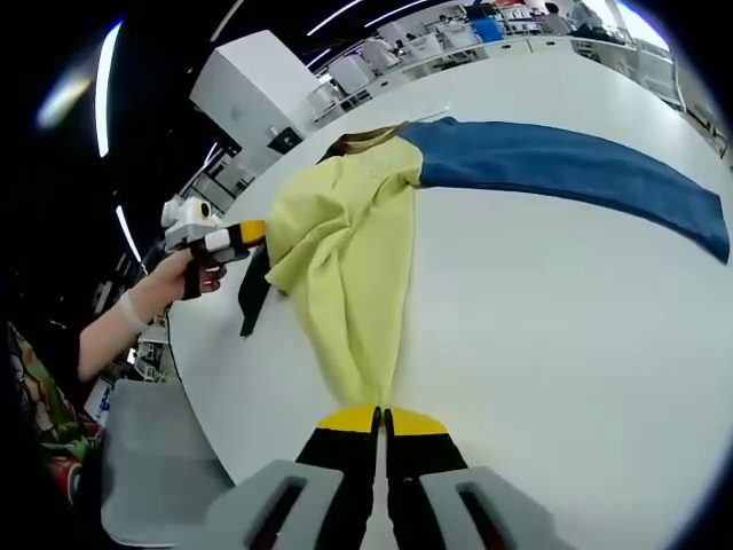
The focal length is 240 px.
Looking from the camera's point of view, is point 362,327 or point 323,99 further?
point 323,99

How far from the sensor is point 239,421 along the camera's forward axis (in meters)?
0.184

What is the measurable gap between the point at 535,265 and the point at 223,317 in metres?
0.408

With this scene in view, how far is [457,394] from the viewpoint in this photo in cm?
10.4

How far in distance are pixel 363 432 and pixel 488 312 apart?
8.6 cm

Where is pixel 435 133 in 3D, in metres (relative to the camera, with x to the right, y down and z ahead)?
(0.075, -0.206, 0.257)

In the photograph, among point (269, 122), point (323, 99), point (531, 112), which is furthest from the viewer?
point (269, 122)

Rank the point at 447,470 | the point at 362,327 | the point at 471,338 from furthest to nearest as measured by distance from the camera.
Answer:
the point at 362,327
the point at 471,338
the point at 447,470

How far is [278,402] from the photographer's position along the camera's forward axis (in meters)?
0.168

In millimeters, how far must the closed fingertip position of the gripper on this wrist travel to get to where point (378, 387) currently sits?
11

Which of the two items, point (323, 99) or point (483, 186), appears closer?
point (483, 186)

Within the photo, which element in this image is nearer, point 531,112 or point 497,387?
point 497,387

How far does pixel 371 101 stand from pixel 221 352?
998mm

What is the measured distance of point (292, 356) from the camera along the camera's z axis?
187 millimetres

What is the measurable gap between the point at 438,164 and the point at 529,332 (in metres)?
0.175

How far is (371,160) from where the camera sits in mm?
300

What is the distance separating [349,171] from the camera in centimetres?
30.3

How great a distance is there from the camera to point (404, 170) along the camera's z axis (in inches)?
8.87

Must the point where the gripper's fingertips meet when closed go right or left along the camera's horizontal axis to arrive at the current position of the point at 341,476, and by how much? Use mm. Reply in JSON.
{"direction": "left", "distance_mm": 21}

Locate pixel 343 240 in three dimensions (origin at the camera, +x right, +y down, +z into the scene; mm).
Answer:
(-32, -49, 219)

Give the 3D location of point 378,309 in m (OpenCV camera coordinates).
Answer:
(0.001, 0.012, 0.159)

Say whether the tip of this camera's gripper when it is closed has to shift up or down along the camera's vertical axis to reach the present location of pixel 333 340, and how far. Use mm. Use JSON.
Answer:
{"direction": "up", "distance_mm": 22}

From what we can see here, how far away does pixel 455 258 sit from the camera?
149 mm

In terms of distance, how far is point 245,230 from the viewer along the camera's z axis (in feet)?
0.874

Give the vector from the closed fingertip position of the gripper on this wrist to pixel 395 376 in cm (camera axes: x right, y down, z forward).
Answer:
(-0.1, -0.9, 0.1)

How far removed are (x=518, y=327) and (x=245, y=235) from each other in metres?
0.301

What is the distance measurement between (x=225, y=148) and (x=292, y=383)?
13.308ft
